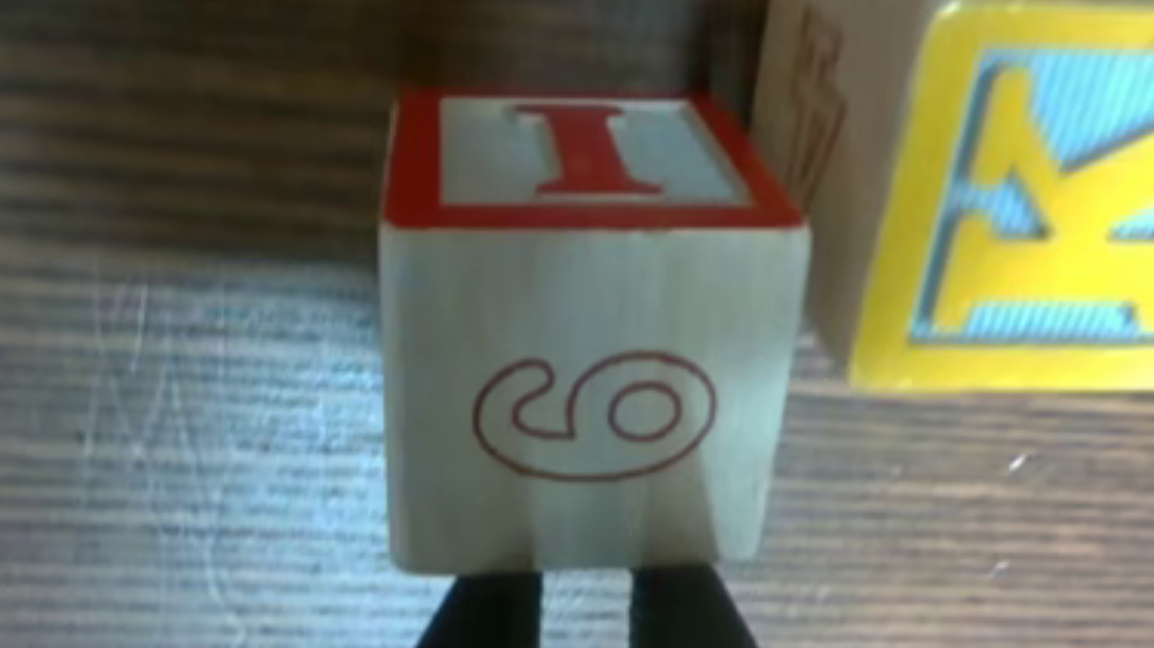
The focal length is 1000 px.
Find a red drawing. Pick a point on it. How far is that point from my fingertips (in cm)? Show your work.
Where the fingertips would meet: pixel (562, 576), depth ≈ 9.5 cm
Red drawing: pixel (652, 388), depth ≈ 7.1 cm
Ahead = object depth − fingertip depth = 7.1 − 9.5 = -2.4 cm
Right of the fingertips ≈ 0.7 cm
Down from the fingertips ≈ -2.2 cm
Total distance = √(ahead² + right² + down²) = √((-2.4)² + 0.7² + (-2.2)²) = 3.3 cm
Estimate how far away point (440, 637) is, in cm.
7.2
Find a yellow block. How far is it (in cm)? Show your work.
Location: (1109, 115)
Edge pixels: (1052, 384), (1136, 6)
Span in the image = √((1136 − 1052)² + (384 − 6)²) = 387 px
Real span ≈ 2.8 cm
Depth = focal length × real span ÷ span in the image = 1000 × 2.8 ÷ 387 = 7.2 cm
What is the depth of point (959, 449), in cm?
11.8
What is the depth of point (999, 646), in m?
0.134
